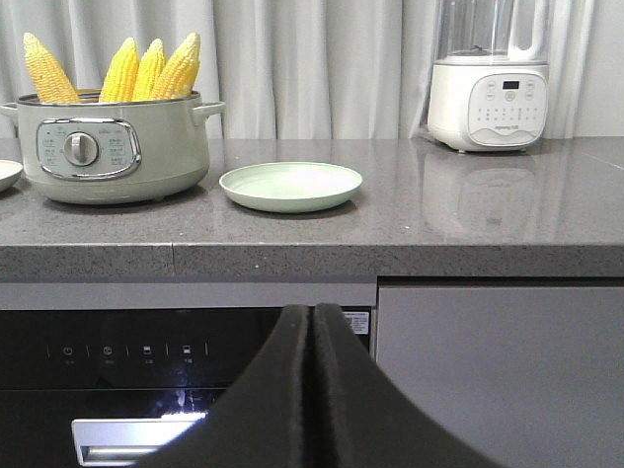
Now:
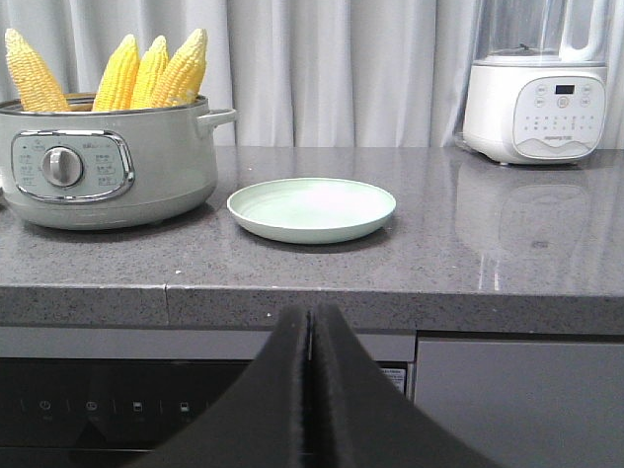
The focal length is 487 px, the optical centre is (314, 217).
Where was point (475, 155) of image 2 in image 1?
[438, 145]
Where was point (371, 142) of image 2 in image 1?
[347, 135]
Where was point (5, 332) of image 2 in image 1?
[36, 286]
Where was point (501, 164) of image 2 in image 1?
[459, 151]
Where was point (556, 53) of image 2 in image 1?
[505, 54]
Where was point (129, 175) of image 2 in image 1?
[137, 157]
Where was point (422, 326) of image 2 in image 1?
[380, 272]
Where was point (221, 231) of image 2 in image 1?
[215, 205]
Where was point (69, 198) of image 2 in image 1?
[85, 176]
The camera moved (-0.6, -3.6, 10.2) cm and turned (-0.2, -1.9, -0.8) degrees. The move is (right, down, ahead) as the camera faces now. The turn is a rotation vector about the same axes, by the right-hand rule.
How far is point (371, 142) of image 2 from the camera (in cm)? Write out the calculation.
In image 1: (347, 135)
Lens distortion: small
With the camera's turn undone = (347, 135) rotated by (0.2, 1.9, 0.8) degrees = (364, 134)
Disparity in y = 134 - 142 = -8 px, too small to triangulate
Depth by eye ≈ 103.5 cm
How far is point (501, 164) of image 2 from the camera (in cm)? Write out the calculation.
In image 1: (459, 151)
Lens distortion: small
With the camera's turn undone = (459, 151) rotated by (0.2, 1.9, 0.8) degrees = (478, 151)
Disparity in x = 478 - 501 = -23 px
Pixels from centre = 478 - 314 = 164 px
Depth = (focal length · move right - pixels from centre · move ahead) / disparity = (487 · (-0.6) - 164 · 10.2) / (-23) = (-292.2 - 1672.8) / (-23) = -1965 / (-23) = 85.4 cm
